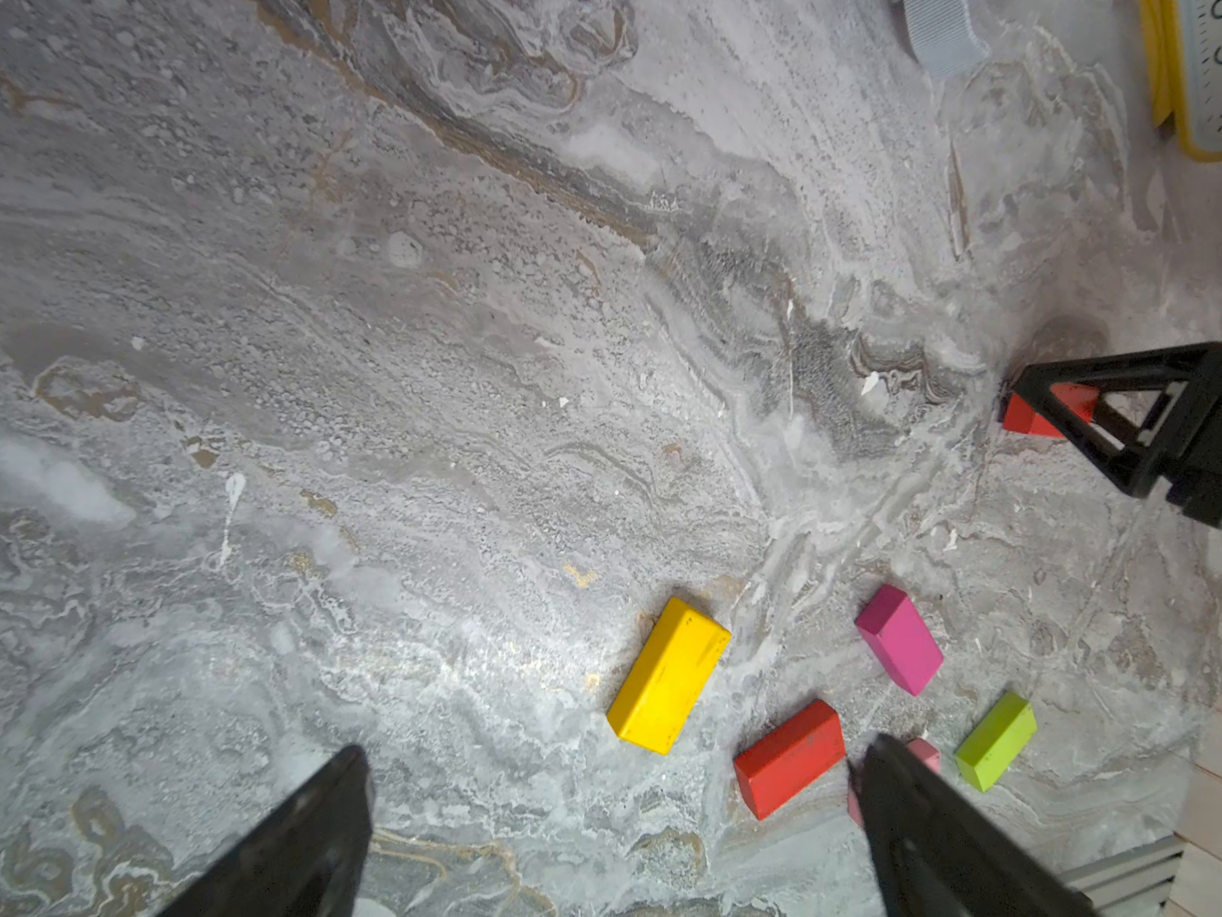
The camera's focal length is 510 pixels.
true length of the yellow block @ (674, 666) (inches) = 2
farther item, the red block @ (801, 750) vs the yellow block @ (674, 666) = red block
